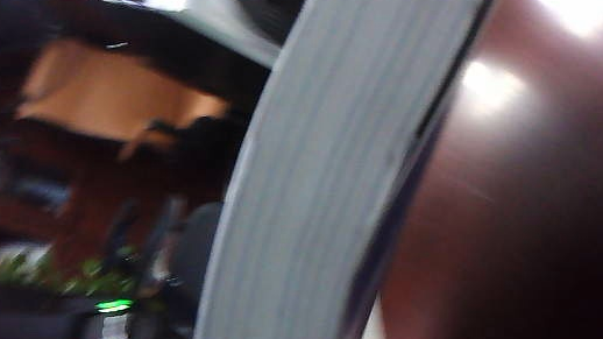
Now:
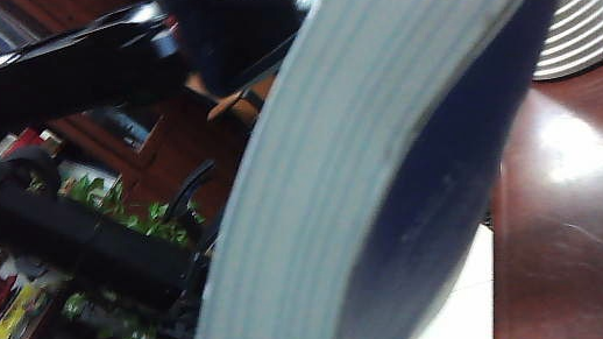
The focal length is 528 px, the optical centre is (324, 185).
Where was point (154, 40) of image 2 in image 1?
out of view
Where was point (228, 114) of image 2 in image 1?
[143, 149]
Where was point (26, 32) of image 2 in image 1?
out of view
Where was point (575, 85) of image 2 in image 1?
hidden
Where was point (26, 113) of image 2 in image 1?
moved
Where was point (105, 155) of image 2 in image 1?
[25, 228]
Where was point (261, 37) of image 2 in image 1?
out of view
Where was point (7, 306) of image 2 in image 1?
out of view
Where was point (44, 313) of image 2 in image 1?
out of view
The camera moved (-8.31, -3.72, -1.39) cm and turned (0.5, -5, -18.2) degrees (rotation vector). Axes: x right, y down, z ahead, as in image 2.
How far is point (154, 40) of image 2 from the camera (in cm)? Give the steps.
Same point in image 1: out of view, so can't triangulate
Depth by eye ~ 26.1 cm
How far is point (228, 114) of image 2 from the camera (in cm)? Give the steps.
Same point in image 1: (143, 149)
Lens distortion: small
Corrected for the turn = (143, 149) rotated by (-0.5, 5, 18.2) degrees = (211, 108)
Shift in x = 211 - 228 = -17 px
Pixels from centre = 211 - 324 = -113 px
Depth = (focal length * move right - pixels from centre * move ahead) / shift = (528 * (-8.31) - (-113) * (-1.39)) / (-17) = (-4387.68 - 157.07) / (-17) = -4544.75 / (-17) = 267.3 cm
